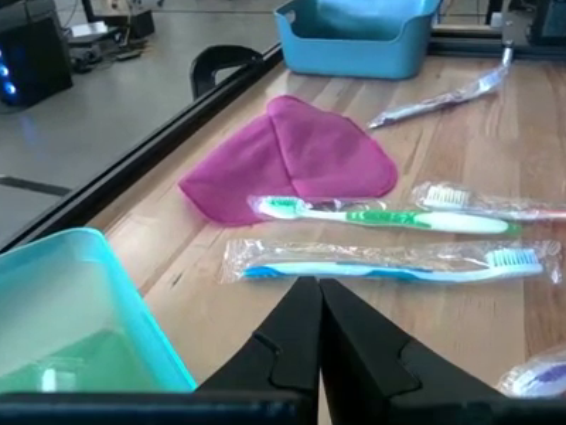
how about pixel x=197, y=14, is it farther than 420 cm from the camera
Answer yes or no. Yes
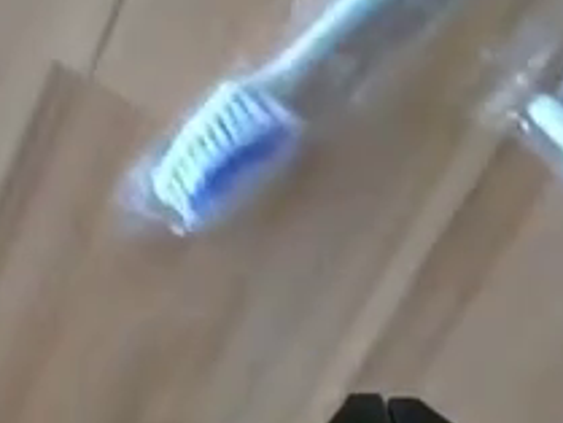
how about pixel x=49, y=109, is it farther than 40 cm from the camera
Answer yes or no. No
